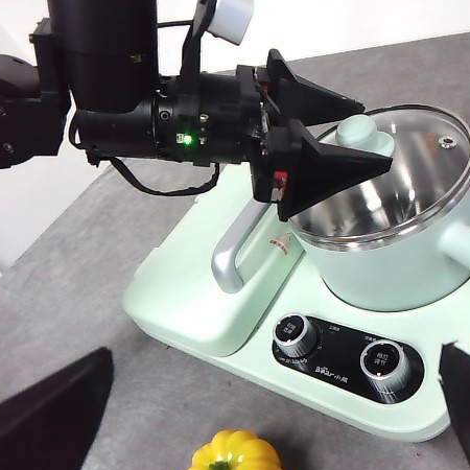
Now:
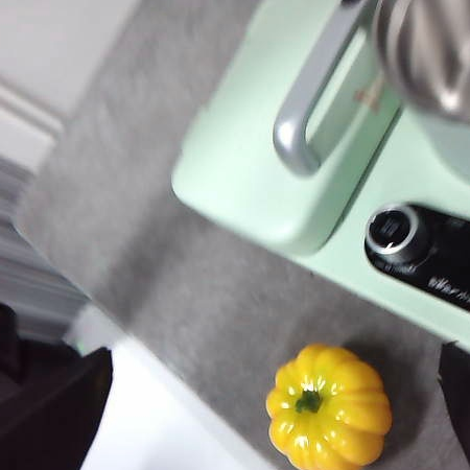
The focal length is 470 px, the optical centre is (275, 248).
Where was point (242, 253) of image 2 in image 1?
[171, 368]
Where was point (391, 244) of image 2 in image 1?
[290, 340]
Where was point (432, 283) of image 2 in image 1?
[317, 370]
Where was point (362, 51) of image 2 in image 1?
[277, 214]
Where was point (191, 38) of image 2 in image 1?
[147, 204]
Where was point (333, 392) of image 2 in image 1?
[240, 460]
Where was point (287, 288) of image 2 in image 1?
[208, 395]
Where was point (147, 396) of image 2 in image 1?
out of view
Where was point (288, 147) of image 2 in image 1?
[223, 269]
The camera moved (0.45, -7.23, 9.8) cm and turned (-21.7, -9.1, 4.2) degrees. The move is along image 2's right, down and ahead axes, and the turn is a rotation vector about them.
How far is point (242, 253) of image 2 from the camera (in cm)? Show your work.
In image 1: (171, 368)
Lens distortion: small
Corrected for the turn = (171, 368) rotated by (21.7, 9.1, -4.2) degrees = (252, 191)
Parallax in y = 191 - 253 = -62 px
Pixels from centre = 191 - 248 = -57 px
Depth = (focal length × move down - pixels from centre × move ahead) / parallax = (470 × (-7.23) - (-57) × 9.8) / (-62) = (-3398.1 - (-558.6)) / (-62) = -2839.5 / (-62) = 45.8 cm
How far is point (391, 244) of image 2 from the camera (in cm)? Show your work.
In image 1: (290, 340)
Lens distortion: small
Corrected for the turn = (290, 340) rotated by (21.7, 9.1, -4.2) degrees = (367, 155)
Parallax in y = 155 - 244 = -89 px
Pixels from centre = 155 - 248 = -93 px
Depth = (focal length × move down - pixels from centre × move ahead) / parallax = (470 × (-7.23) - (-93) × 9.8) / (-89) = (-3398.1 - (-911.4)) / (-89) = -2486.7 / (-89) = 27.9 cm
